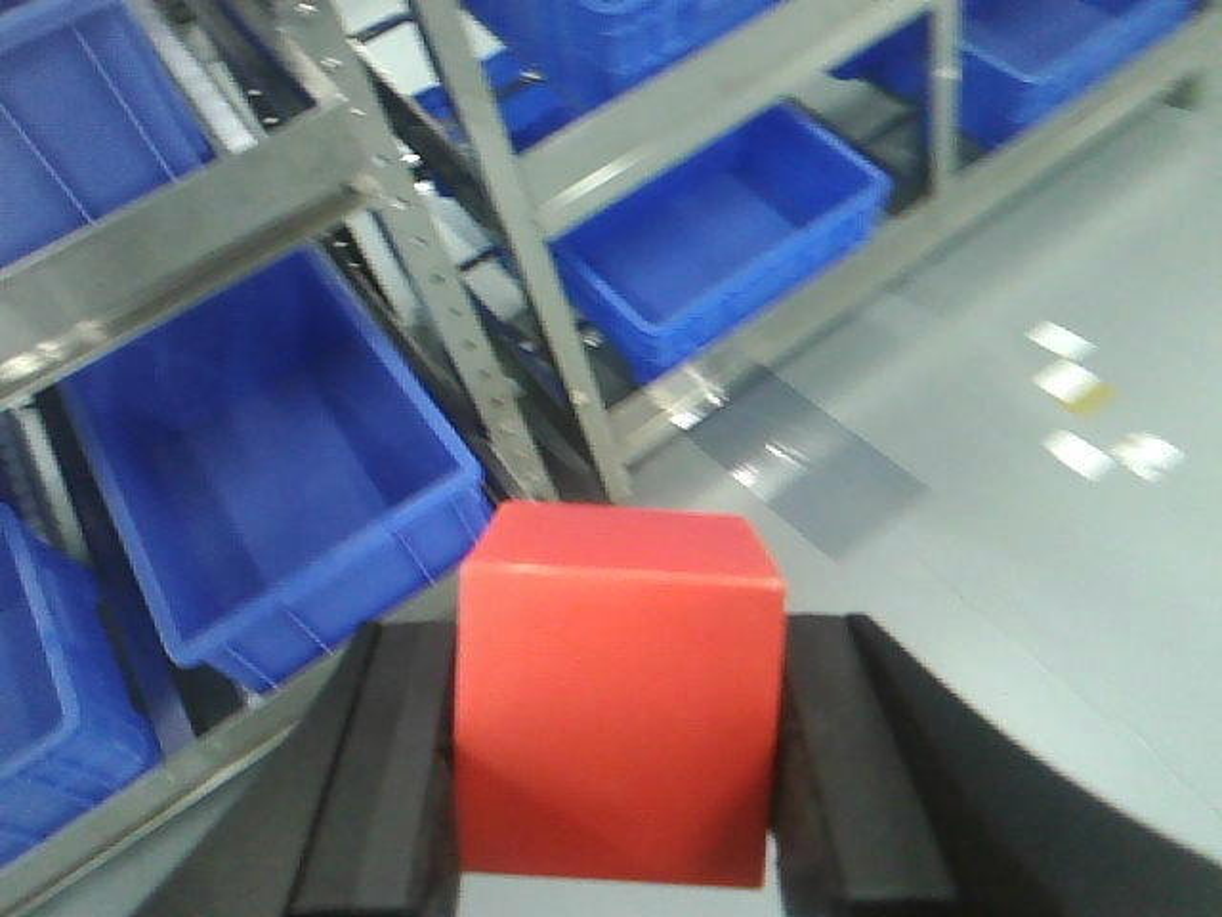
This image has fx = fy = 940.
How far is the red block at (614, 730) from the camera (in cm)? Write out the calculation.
True span ≈ 4.2 cm
Edge pixels: (606, 877), (628, 508)
Span in the image = √((628 − 606)² + (877 − 508)²) = 370 px
Depth = focal length × true span / span in the image = 940 × 4.2 / 370 = 10.7 cm
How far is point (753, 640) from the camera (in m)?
0.098
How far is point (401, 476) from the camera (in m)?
1.335
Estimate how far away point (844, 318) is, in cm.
129.5
